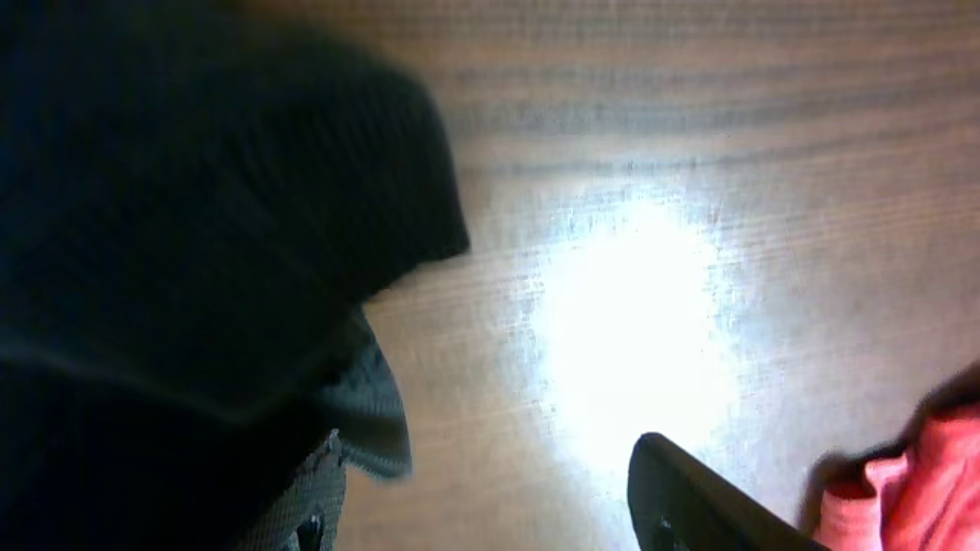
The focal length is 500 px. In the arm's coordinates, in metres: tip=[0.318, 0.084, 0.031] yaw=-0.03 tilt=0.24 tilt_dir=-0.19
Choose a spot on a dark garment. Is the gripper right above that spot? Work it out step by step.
Dark garment: at (184, 230)
Where the gripper would land: (448, 337)
Error right in the image ≈ -0.055 m
Error up in the image ≈ 0.035 m
Image right, in the arm's axes = (cos(yaw), sin(yaw)) = (cos(-0.03), sin(-0.03)) = (1.000, -0.030)
Image up, in the arm's axes = (-sin(yaw), cos(yaw)) = (0.030, 1.000)
Move = error right × image right + error up × image up = -0.055 × (1.000, -0.030) + 0.035 × (0.030, 1.000) = (-0.054, 0.037) m
New position = tip + move = (0.318, 0.084) + (-0.054, 0.037) = (0.264, 0.121) m
Length of the move = √((-0.054)² + 0.037²) = 0.065 m
Lined up (within 0.02 m)? 0.065 ≥ 0.02, so no
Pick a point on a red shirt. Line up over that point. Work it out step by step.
Red shirt: at (917, 490)
Where the gripper would land: (448, 337)
Error right in the image ≈ 0.194 m
Error up in the image ≈ -0.101 m
Image right, in the arm's axes = (cos(yaw), sin(yaw)) = (cos(-0.03), sin(-0.03)) = (1.000, -0.030)
Image up, in the arm's axes = (-sin(yaw), cos(yaw)) = (0.030, 1.000)
Move = error right × image right + error up × image up = 0.194 × (1.000, -0.030) + (-0.101) × (0.030, 1.000) = (0.191, -0.107) m
New position = tip + move = (0.318, 0.084) + (0.191, -0.107) = (0.509, -0.023) m
Length of the move = √(0.191² + (-0.107)²) = 0.219 m
Lined up before the move (within 0.02 m)? 0.219 ≥ 0.02, so no
